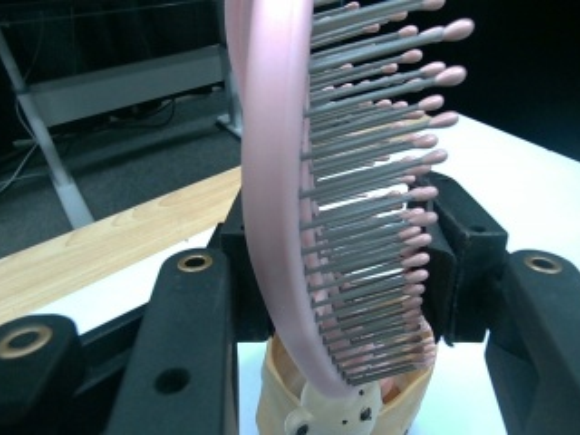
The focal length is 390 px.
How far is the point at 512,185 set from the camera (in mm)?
391

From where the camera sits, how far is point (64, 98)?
1.427 metres

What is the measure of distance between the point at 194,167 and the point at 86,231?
4.304 ft

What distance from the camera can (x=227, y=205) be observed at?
39.6 centimetres

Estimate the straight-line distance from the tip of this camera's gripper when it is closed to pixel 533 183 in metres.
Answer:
0.369

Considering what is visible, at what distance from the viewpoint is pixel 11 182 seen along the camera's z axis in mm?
1608

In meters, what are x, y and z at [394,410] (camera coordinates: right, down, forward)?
(0.040, 0.075, 0.149)

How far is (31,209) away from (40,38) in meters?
0.588

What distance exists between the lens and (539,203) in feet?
1.202

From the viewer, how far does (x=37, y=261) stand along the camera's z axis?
34.7cm

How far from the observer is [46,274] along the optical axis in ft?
1.090

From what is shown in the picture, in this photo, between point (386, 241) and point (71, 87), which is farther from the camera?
point (71, 87)

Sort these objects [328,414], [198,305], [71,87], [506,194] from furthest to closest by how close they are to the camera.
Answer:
[71,87], [506,194], [328,414], [198,305]

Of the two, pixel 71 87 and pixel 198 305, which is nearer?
pixel 198 305

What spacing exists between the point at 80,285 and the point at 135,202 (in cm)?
124.1

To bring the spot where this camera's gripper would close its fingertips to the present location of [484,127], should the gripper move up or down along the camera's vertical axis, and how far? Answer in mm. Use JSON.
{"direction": "up", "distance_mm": 118}

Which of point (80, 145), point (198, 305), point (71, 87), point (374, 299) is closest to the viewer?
point (198, 305)

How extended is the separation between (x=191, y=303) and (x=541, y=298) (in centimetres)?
5.8

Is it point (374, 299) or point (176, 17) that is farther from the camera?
point (176, 17)

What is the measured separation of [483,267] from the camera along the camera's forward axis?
8.1 cm

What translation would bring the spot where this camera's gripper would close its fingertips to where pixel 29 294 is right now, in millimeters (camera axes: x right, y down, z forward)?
(-214, 56, 201)

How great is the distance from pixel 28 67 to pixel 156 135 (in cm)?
57.7

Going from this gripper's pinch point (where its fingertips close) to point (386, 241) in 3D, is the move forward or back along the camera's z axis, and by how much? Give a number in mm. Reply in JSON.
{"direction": "back", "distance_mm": 27}

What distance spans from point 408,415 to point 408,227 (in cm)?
11.3

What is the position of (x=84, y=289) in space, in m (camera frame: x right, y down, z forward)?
(-0.151, 0.053, 0.303)

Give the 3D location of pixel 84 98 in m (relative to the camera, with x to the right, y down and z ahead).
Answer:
(-0.735, -0.427, 1.471)

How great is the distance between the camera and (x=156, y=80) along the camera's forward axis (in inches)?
62.88
